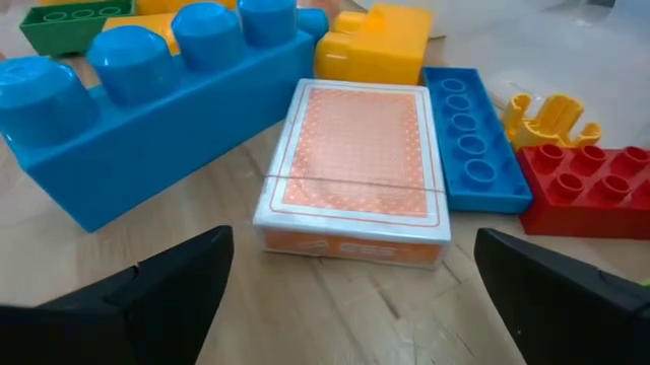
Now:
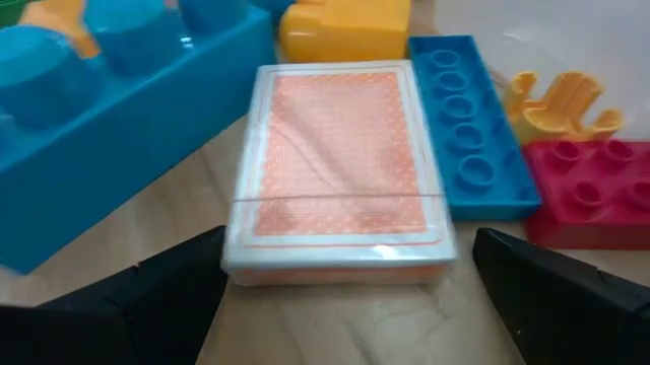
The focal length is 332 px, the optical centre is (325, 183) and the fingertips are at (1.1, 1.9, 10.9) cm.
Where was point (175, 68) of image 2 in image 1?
[236, 70]
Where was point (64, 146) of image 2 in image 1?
[144, 123]
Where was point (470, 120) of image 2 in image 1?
[474, 132]
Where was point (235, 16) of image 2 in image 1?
[286, 35]
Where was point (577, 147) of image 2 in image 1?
[561, 149]
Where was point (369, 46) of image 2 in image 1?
[390, 70]
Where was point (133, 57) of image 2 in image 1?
[207, 58]
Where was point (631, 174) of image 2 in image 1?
[605, 171]
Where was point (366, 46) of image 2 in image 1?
[388, 70]
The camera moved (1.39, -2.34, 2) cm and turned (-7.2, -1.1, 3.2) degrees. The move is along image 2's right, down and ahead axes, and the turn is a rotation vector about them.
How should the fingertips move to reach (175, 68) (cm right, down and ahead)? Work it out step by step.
Match in image 1: (236, 70)
Lens distortion: small
Corrected for the turn = (236, 70) rotated by (7.2, 1.1, -3.2) degrees = (231, 27)
Parallax in x = 231 − 175 = 56 px
Pixels from centre = 231 − 325 = -94 px
Depth = (focal length × move right − pixels from centre × move ahead) ÷ parallax = (332 × 1.39 − (-94) × 2) ÷ 56 = (461.48 − (-188)) ÷ 56 = 649.48 ÷ 56 = 11.6 cm
Right of the camera = (x − centre x) × depth ÷ focal length = (175 − 325) × 11.6 ÷ 332 = -5.2 cm
Down from the camera = (y − centre y) × depth ÷ focal length = (68 − 183) × 11.6 ÷ 332 = -4.0 cm
From the fingertips = (right, down, depth) − fingertips = (-5.2, -4.0, 11.6) − (1.1, 1.9, 10.9) = (-6.3, -5.9, 0.7) cm
Between the fingers? no
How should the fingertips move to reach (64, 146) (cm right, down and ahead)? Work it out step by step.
Match in image 1: (144, 123)
Lens distortion: small
Corrected for the turn = (144, 123) rotated by (7.2, 1.1, -3.2) degrees = (143, 90)
Parallax in x = 143 − 64 = 79 px
Pixels from centre = 143 − 325 = -182 px
Depth = (focal length × move right − pixels from centre × move ahead) ÷ parallax = (332 × 1.39 − (-182) × 2) ÷ 79 = (461.48 − (-364)) ÷ 79 = 825.48 ÷ 79 = 10.4 cm
Right of the camera = (x − centre x) × depth ÷ focal length = (64 − 325) × 10.4 ÷ 332 = -8.2 cm
Down from the camera = (y − centre y) × depth ÷ focal length = (146 − 183) × 10.4 ÷ 332 = -1.2 cm
From the fingertips = (right, down, depth) − fingertips = (-8.2, -1.2, 10.4) − (1.1, 1.9, 10.9) = (-9.3, -3.1, -0.5) cm
Between the fingers? no
